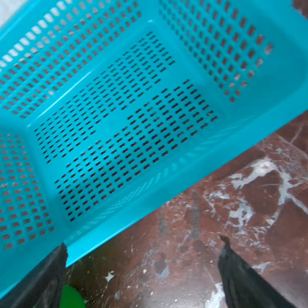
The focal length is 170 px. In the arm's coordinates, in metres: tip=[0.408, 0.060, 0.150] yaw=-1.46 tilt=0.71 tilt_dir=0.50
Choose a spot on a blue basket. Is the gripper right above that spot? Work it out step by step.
Blue basket: pixel (113, 120)
Where the gripper would land: (171, 216)
Error right in the image ≈ -0.083 m
Error up in the image ≈ 0.129 m
Image right, in the arm's axes = (cos(yaw), sin(yaw)) = (cos(-1.46), sin(-1.46)) = (0.111, -0.994)
Image up, in the arm's axes = (-sin(yaw), cos(yaw)) = (0.994, 0.111)
Move = error right * image right + error up * image up = -0.083 * (0.111, -0.994) + 0.129 * (0.994, 0.111) = (0.119, 0.097) m
New position = tip + move = (0.408, 0.060) + (0.119, 0.097) = (0.527, 0.157) m
Distance to move = sqrt(0.119^2 + 0.097^2) = 0.154 m
Lined up (within 0.02 m)? 0.154 >= 0.02, so no
